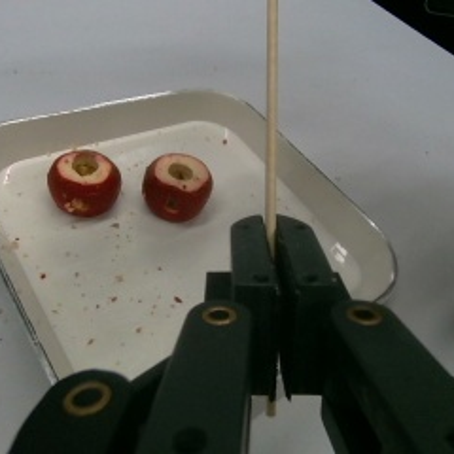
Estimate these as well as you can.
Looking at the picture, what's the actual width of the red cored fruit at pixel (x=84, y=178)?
0.028 m.
